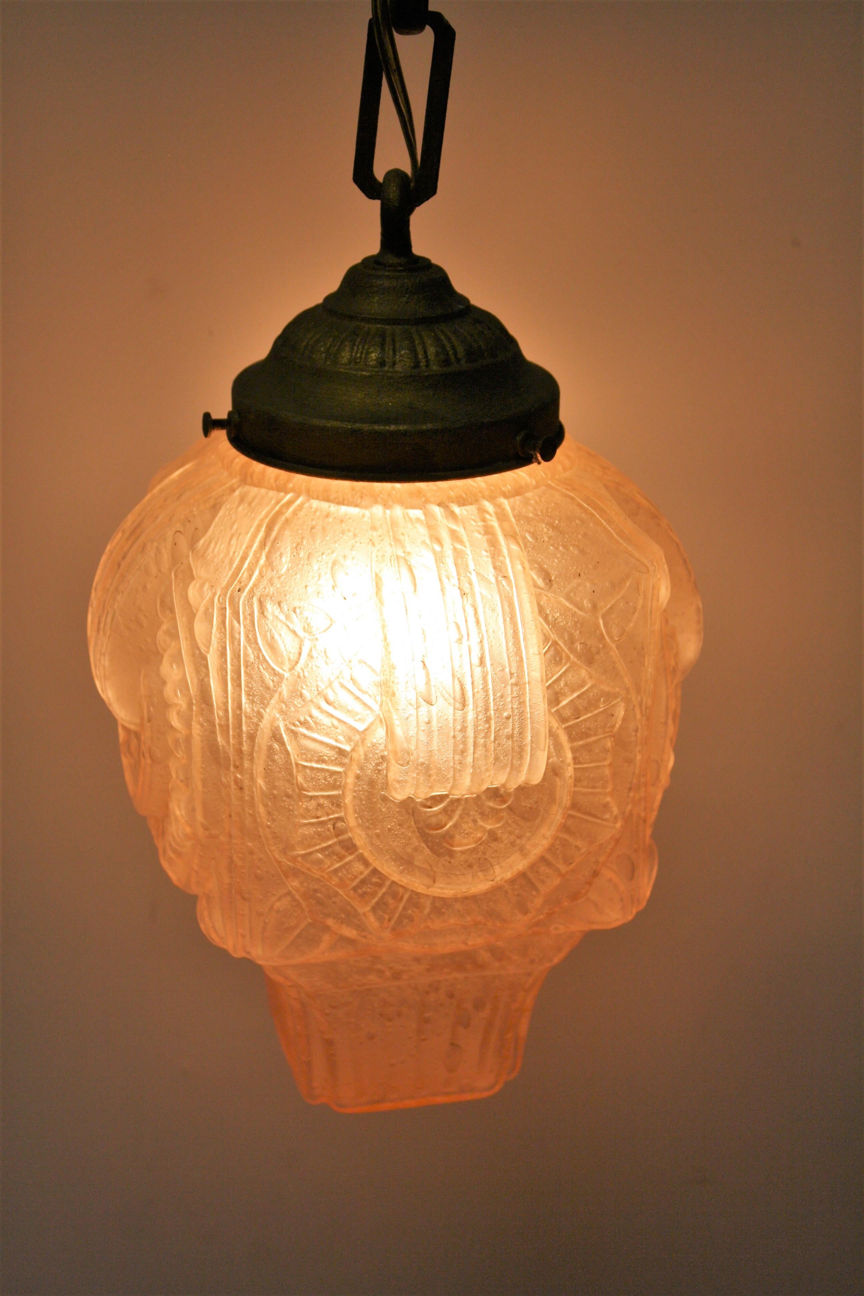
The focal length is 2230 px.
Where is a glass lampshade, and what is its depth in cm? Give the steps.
Pixel: (399, 739)
Edges: (358, 485), (456, 1097)
Size in pixels = √((456 − 358)² + (1097 − 485)²) = 620 px
True size ≈ 18.5 cm
Distance from the camera = focal length × true size ÷ size in pixels = 2230 × 18.5 ÷ 620 = 66.5 cm
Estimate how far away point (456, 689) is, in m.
0.641
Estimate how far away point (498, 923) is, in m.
0.679
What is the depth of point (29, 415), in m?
0.825
